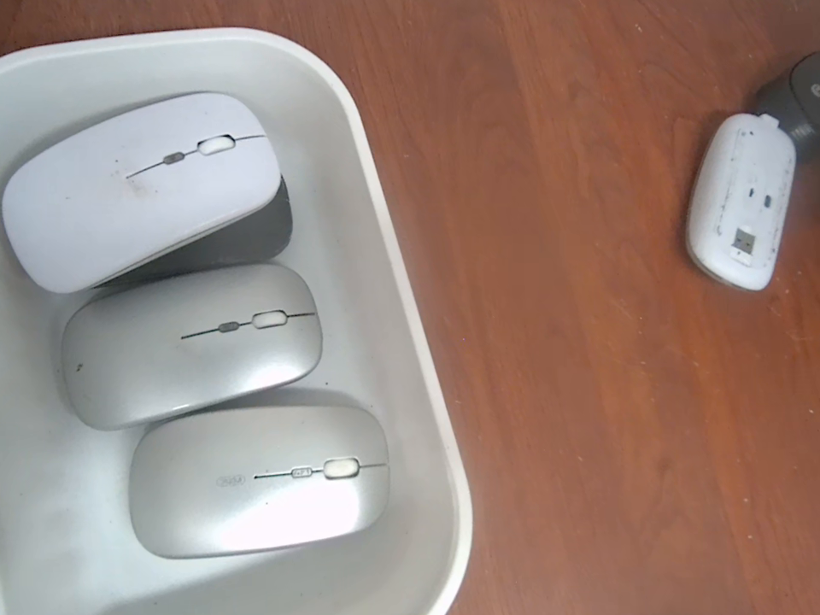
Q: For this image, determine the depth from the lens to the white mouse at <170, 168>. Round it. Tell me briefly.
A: Estimated at 24 cm.
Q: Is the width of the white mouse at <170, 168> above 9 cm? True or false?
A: false
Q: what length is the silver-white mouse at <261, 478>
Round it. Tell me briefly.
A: Around 11 cm long.
